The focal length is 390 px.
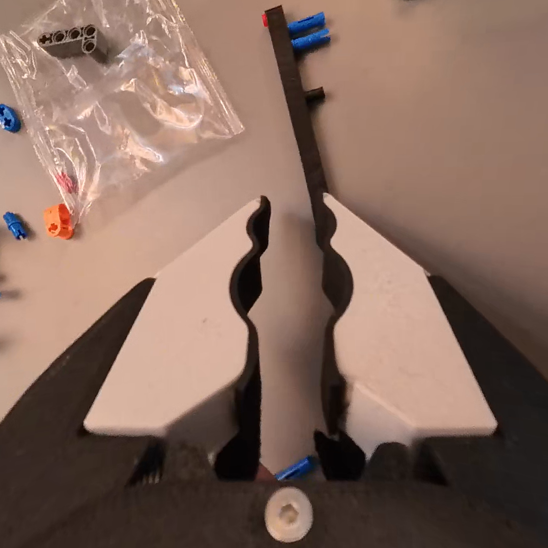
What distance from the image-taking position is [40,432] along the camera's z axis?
0.066 m

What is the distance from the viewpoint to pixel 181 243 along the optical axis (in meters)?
0.173

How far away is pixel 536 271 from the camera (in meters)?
0.139

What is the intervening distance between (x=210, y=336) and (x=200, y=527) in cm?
3.5

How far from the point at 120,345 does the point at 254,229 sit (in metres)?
0.052

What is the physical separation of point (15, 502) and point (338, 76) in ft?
0.541

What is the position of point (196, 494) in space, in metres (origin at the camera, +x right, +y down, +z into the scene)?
(-0.010, 0.028, 0.054)

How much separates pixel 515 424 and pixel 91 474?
65 millimetres

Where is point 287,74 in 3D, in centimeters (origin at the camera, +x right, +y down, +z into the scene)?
(0.6, -8.4, 15.7)

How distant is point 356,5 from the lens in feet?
0.516

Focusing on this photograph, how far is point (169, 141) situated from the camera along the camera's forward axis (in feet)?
0.576

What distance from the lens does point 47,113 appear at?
0.189 meters

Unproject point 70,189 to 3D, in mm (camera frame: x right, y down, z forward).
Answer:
(-93, -40, 183)

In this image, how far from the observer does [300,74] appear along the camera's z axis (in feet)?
0.533

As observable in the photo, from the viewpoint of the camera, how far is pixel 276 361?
162 mm

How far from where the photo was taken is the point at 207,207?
6.73 inches

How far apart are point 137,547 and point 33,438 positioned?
1.07 inches
